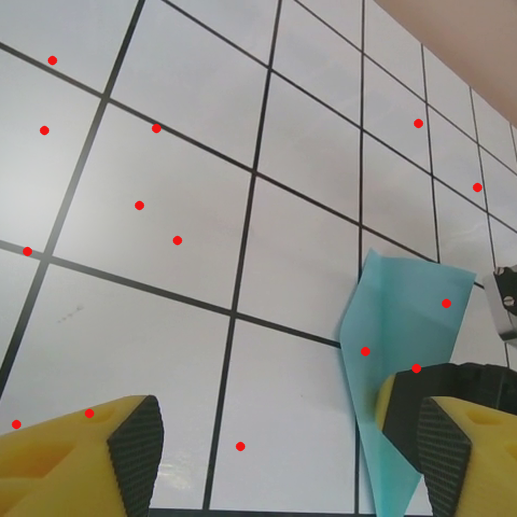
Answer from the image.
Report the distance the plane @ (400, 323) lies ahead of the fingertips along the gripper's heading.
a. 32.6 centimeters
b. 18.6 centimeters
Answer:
b.
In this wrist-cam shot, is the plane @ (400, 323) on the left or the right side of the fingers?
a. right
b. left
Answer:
a.
